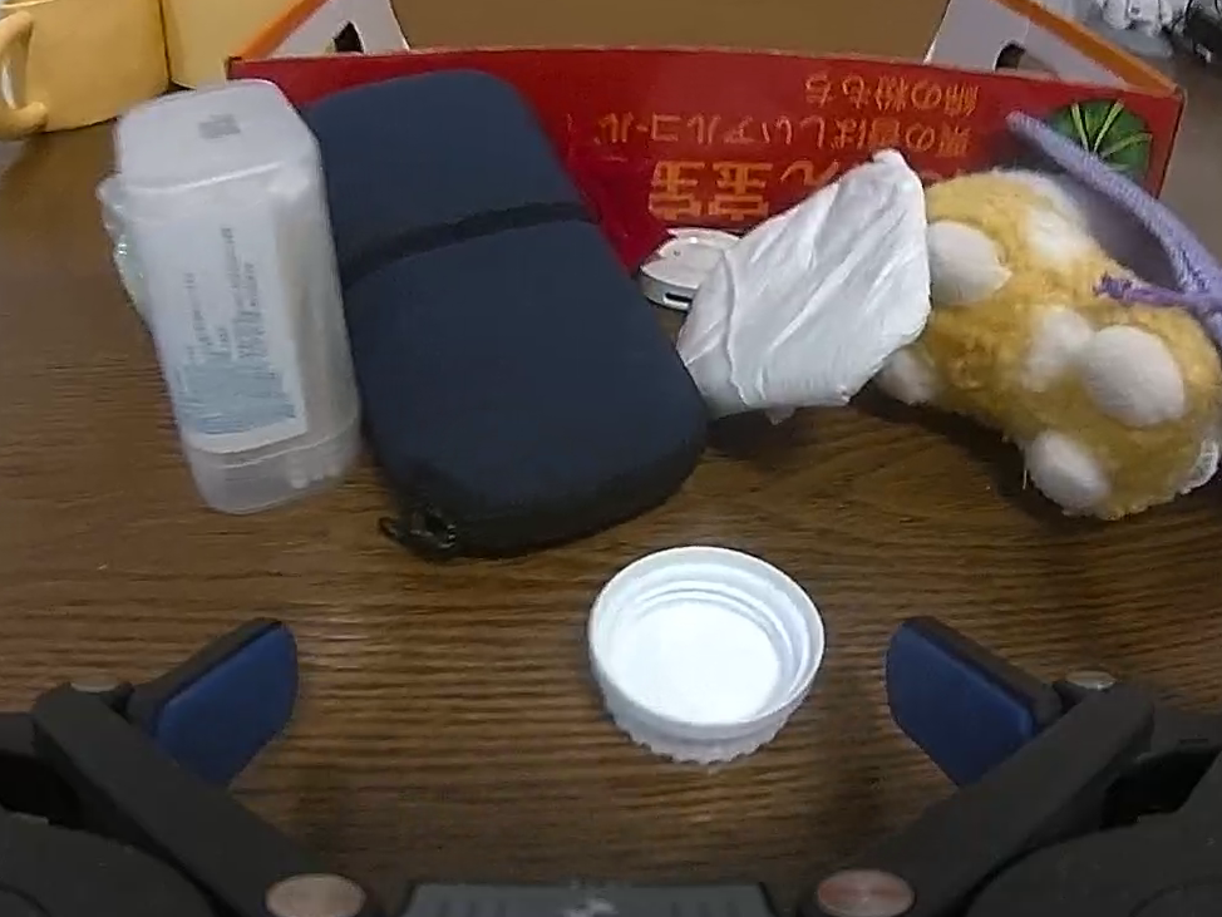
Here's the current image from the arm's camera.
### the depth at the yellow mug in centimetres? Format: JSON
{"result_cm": 41.9}

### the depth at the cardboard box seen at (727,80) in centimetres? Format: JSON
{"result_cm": 27.3}

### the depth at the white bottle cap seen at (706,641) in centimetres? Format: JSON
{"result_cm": 16.1}

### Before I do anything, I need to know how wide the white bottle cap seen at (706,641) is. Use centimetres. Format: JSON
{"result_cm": 4.0}

